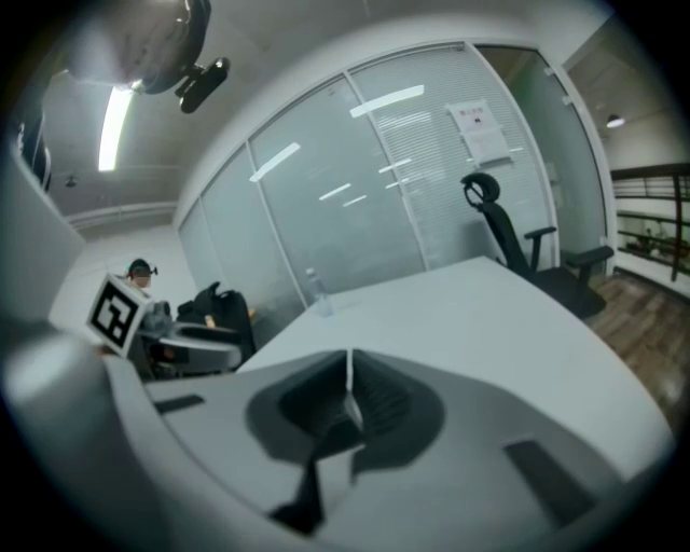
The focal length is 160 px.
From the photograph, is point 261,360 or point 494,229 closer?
point 261,360

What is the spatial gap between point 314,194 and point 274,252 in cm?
65.5

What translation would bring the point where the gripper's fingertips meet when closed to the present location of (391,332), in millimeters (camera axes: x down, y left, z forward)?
(125, -134, 340)

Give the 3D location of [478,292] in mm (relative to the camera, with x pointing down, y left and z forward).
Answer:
(67, -417, 435)

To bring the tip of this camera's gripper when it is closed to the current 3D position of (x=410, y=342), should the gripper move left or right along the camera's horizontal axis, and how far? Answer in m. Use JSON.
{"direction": "right", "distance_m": 0.164}

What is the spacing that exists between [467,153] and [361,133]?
0.73 metres

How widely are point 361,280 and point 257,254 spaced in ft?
3.58

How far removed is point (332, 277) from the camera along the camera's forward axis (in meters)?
1.31

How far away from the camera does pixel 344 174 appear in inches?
41.64

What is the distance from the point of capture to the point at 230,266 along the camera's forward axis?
1.70m

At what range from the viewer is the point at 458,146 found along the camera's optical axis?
771mm

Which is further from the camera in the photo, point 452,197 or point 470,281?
point 452,197

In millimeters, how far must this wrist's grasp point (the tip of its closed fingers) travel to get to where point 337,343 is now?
427

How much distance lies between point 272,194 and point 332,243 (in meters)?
0.73

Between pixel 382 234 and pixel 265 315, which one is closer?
pixel 382 234

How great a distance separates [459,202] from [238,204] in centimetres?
195.6

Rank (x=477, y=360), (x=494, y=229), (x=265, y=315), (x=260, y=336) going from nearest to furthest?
(x=477, y=360)
(x=494, y=229)
(x=265, y=315)
(x=260, y=336)

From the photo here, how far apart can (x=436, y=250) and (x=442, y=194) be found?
1.227 feet

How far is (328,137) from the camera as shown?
100.8 cm

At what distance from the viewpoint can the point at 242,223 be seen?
4.818 ft

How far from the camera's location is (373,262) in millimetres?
1173

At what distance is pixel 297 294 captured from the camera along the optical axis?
1.48 m

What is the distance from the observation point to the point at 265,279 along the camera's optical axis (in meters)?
1.56

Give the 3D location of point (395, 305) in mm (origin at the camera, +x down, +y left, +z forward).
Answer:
(130, -180, 600)

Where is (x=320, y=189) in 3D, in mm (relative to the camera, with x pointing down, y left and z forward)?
(-630, 209, 1142)

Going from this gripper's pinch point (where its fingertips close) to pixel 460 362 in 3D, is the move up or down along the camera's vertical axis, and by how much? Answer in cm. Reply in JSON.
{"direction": "down", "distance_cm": 12.5}

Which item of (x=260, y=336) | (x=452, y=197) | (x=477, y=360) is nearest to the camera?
(x=477, y=360)
